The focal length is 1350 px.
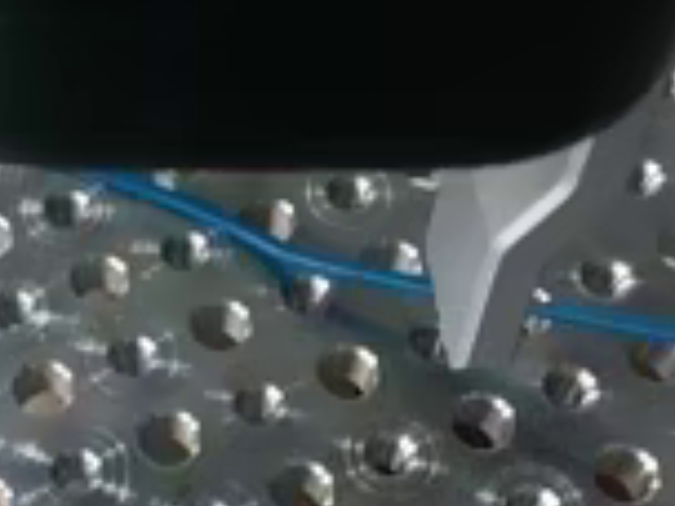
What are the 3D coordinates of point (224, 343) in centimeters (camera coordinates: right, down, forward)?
(-1.7, 1.4, 20.3)

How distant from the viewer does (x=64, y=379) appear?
0.196m

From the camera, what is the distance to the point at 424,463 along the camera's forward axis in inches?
7.71

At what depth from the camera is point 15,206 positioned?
0.210 m

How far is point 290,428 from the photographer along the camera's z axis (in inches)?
7.72

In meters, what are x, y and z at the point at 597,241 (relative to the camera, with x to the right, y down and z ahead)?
(0.039, -0.002, 0.217)

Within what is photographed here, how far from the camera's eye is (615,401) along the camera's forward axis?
204 millimetres

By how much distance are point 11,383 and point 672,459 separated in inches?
3.74

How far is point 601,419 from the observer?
0.665 feet

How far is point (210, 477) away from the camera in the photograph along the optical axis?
191 mm

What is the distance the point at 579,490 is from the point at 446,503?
0.062 feet

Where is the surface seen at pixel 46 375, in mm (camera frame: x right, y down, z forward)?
(-43, 18, 196)

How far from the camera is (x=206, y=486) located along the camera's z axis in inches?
7.48

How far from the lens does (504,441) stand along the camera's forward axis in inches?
7.88

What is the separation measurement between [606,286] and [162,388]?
6.9cm
